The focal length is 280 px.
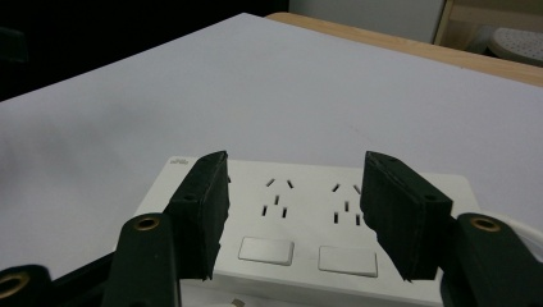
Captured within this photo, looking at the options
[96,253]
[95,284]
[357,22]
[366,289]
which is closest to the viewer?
[95,284]

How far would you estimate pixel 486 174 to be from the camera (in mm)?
209

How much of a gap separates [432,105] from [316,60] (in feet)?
0.519

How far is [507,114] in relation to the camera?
0.258 metres

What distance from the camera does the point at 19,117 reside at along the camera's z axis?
33.4cm

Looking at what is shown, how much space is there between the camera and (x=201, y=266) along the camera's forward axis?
0.250 ft

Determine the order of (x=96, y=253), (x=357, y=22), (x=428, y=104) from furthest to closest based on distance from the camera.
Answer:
(x=357, y=22) > (x=428, y=104) > (x=96, y=253)

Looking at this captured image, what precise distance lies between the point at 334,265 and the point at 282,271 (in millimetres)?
27

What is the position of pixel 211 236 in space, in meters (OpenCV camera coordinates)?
(-0.017, 0.024, 0.081)

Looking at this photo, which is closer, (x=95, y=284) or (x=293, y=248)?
(x=95, y=284)

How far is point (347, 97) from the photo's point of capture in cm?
30.1

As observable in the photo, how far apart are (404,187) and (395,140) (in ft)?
0.607

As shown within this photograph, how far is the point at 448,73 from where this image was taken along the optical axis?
12.57 inches

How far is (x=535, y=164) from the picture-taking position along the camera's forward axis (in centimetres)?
21.2

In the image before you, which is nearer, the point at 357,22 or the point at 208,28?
the point at 208,28

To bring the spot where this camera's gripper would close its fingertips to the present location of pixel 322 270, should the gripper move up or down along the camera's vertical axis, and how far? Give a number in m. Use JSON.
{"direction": "down", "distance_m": 0.054}

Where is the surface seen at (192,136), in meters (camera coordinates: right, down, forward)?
(-0.078, -0.017, 0.277)

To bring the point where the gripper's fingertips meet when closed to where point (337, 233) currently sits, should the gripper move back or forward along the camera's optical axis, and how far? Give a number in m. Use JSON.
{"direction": "forward", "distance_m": 0.045}

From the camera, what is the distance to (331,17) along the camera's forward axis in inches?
59.42

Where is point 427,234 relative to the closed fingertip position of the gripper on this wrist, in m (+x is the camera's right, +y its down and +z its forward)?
(0.031, 0.014, -0.042)

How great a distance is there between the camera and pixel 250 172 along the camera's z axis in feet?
0.654

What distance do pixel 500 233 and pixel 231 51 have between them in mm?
415

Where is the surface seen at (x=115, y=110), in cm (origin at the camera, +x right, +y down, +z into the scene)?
(-18.2, -5.0, 32.6)

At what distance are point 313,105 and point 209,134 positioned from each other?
11.3 cm

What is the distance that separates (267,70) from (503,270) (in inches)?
13.46

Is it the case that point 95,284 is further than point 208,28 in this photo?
No

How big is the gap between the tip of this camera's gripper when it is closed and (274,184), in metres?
0.078
